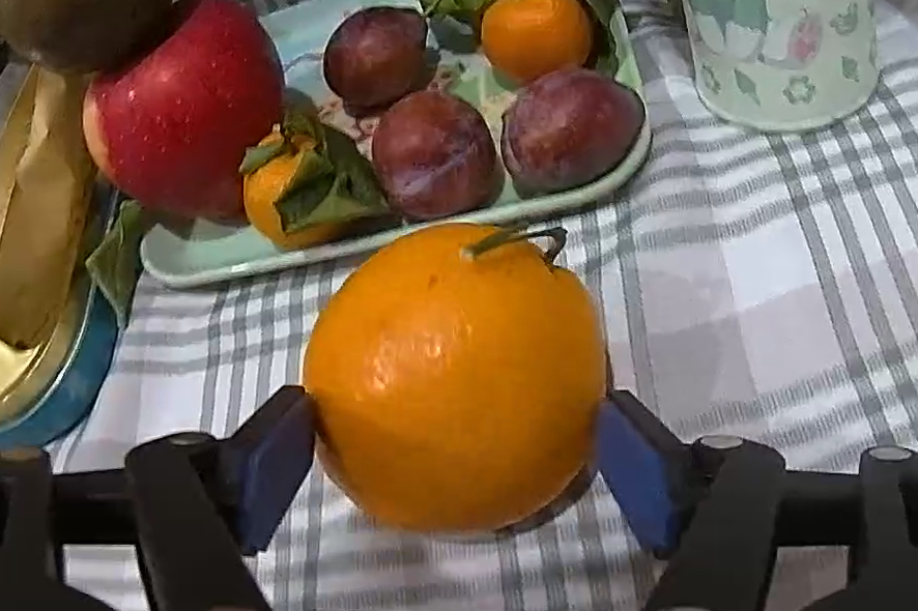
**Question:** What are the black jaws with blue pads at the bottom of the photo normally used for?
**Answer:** gripping and holding objects

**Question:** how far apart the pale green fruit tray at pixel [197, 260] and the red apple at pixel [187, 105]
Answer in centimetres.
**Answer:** 6.5 centimeters.

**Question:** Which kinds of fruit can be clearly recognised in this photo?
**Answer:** orange citrus fruits, plums and an apple

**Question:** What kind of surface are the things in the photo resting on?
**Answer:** They are resting on a white and grey checked cloth.

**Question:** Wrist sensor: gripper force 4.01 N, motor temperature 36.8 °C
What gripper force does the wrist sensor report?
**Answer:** 4.01 N

